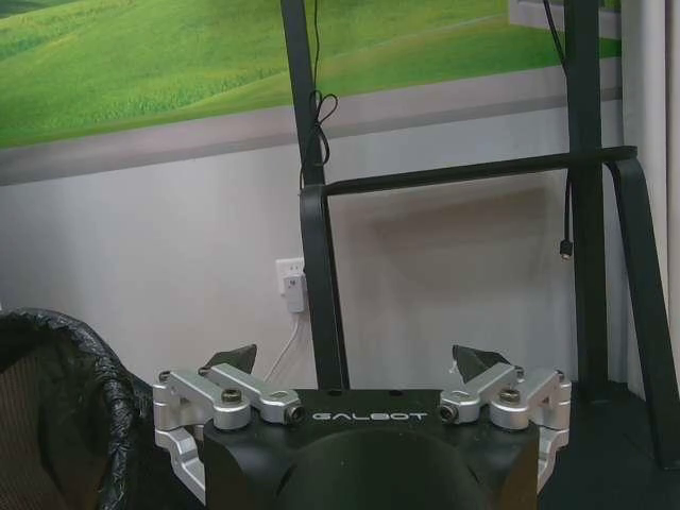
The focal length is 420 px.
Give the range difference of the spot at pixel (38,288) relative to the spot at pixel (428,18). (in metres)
0.181 m.
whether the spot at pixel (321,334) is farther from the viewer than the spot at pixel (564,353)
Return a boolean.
False
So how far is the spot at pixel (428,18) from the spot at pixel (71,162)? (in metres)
0.875 m.
